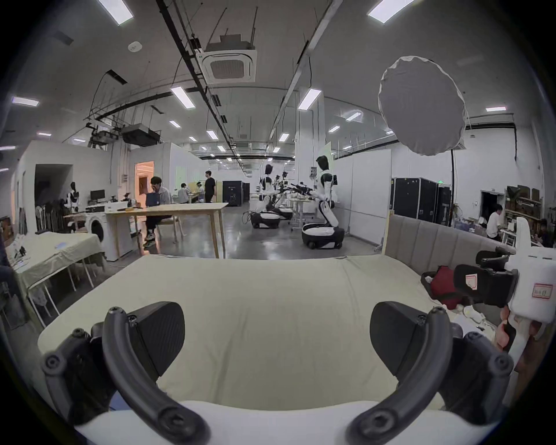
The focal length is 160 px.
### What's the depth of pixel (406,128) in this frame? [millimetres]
around 976 millimetres

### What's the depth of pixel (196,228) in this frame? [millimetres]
around 3924 millimetres

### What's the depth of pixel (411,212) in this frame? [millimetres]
around 3218 millimetres

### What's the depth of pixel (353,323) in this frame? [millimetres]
around 525 millimetres

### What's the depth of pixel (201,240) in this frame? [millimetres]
around 3056 millimetres

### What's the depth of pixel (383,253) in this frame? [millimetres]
around 1231 millimetres

